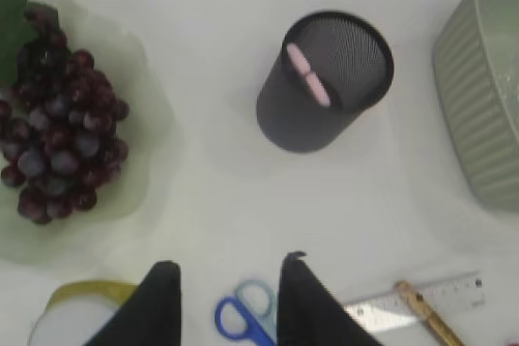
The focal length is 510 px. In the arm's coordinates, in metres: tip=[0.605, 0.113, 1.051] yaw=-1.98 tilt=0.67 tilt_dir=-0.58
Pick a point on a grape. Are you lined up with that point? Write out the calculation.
Grape: at (30, 162)
Going straight down, the gripper lands at: (172, 311)
Gap right in the image ≈ -0.103 m
Gap up in the image ≈ 0.094 m
Image right, in the arm's axes = (cos(yaw), sin(yaw)) = (cos(-1.98), sin(-1.98)) = (-0.398, -0.917)
Image up, in the arm's axes = (-sin(yaw), cos(yaw)) = (0.917, -0.398)
Move = gap right × image right + gap up × image up = -0.103 × (-0.398, -0.917) + 0.094 × (0.917, -0.398) = (0.127, 0.057) m
Goal = tip + move = (0.605, 0.113) + (0.127, 0.057) = (0.732, 0.170) m
Distance to move = √(0.127² + 0.057²) = 0.139 m
Lined up (within 0.02 m)? 0.139 ≥ 0.02, so no
